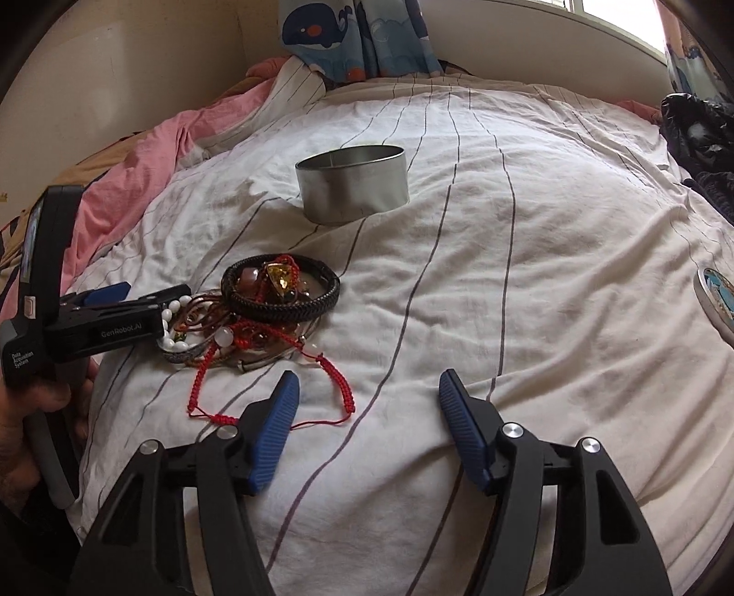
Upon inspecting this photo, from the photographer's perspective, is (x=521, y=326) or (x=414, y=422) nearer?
(x=414, y=422)

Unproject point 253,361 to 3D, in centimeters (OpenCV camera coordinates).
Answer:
(-5.9, 2.8, 13.5)

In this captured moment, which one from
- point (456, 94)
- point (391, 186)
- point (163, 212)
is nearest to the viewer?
point (391, 186)

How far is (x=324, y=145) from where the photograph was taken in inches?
14.36

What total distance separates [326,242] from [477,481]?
0.169 metres

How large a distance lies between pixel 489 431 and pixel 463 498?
0.029 metres

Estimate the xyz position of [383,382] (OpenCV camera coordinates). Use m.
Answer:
(0.007, 0.035, 0.128)

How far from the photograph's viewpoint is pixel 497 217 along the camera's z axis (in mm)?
186

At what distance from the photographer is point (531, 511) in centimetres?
4.2

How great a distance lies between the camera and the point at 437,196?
20.8 cm

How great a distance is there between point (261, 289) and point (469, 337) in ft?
0.383

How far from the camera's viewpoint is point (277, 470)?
86mm

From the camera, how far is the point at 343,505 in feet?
0.255

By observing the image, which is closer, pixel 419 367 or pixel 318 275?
pixel 419 367

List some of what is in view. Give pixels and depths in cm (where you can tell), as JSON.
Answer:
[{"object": "round lid", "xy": [718, 298]}, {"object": "whale curtain", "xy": [349, 36]}, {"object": "striped sheet", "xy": [528, 275], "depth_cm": 15.6}, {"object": "round tin", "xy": [352, 183], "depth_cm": 19.4}, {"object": "dark garment", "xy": [702, 137]}, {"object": "white beads", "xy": [172, 321], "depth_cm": 15.6}]

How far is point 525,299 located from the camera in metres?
0.144

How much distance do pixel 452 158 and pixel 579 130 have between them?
1.506ft

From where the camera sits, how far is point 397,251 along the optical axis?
187 millimetres
